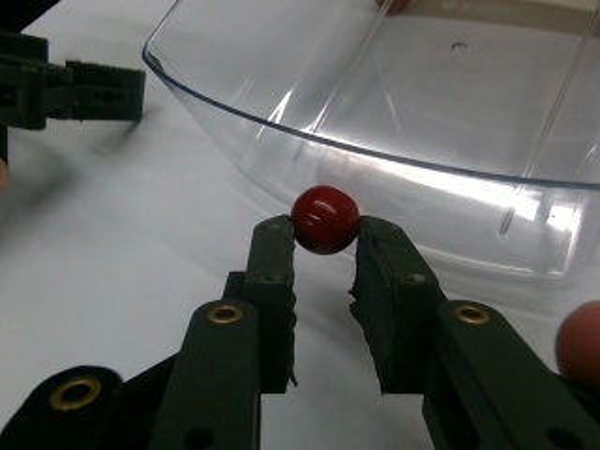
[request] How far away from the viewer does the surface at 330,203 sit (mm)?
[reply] That's 95 millimeters.
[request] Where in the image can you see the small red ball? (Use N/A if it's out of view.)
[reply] 325,218
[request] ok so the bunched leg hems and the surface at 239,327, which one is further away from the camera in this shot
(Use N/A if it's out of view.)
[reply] N/A
